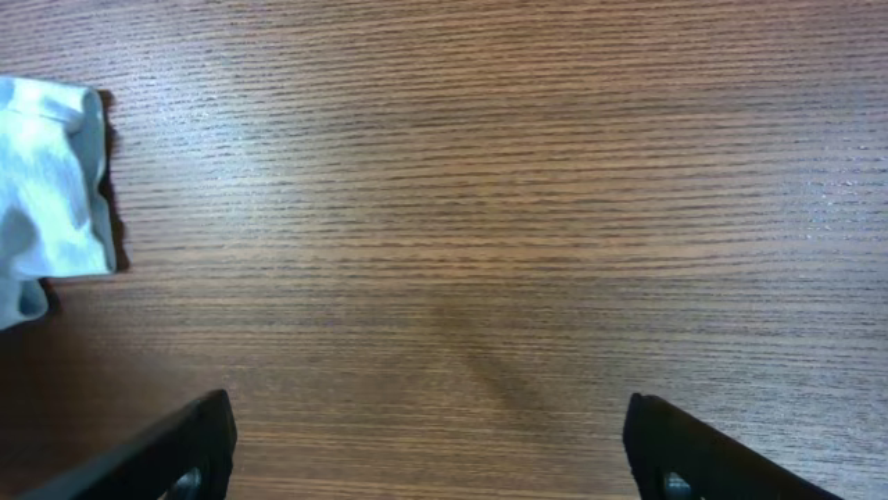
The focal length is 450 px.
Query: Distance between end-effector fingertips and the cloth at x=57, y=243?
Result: About 16.7 centimeters.
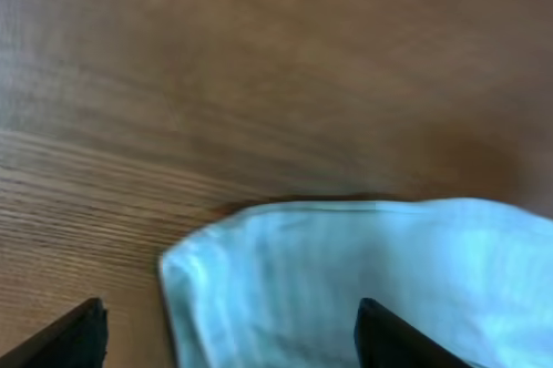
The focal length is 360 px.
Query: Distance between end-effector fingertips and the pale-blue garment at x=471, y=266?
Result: About 16.4 centimeters.
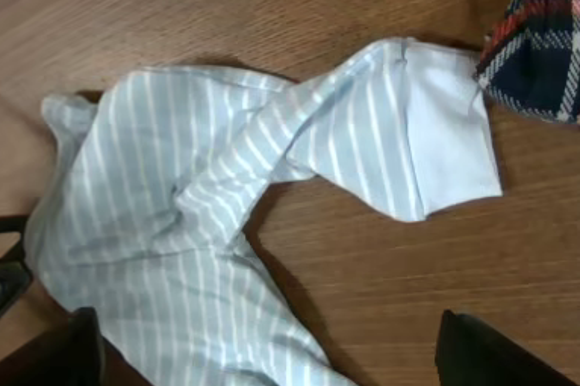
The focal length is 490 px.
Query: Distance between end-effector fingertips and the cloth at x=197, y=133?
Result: About 17.1 centimeters.
